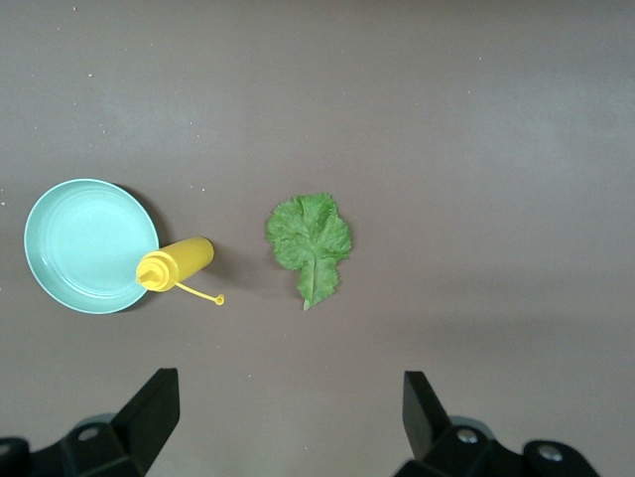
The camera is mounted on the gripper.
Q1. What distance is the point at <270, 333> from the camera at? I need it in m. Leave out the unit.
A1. 0.587

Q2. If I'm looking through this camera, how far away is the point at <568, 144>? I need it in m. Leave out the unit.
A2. 0.532

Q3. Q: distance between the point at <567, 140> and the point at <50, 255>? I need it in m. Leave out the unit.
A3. 0.767

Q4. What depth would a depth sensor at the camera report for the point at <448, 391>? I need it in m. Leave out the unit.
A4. 0.590

